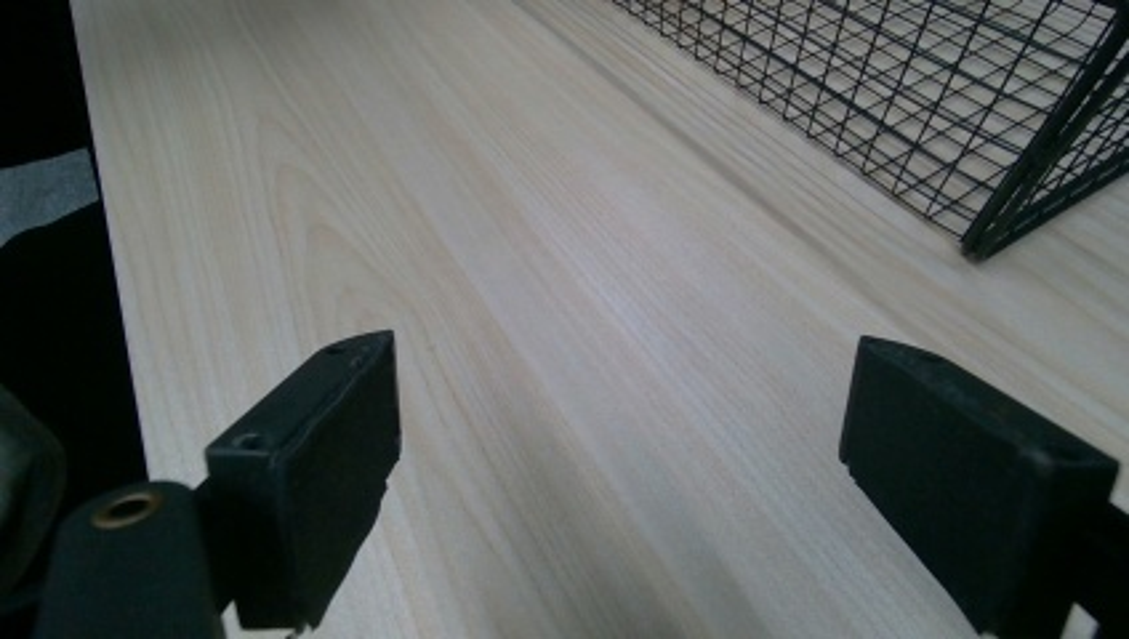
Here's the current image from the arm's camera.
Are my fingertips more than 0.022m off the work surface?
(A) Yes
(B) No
A
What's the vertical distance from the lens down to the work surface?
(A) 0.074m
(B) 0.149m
B
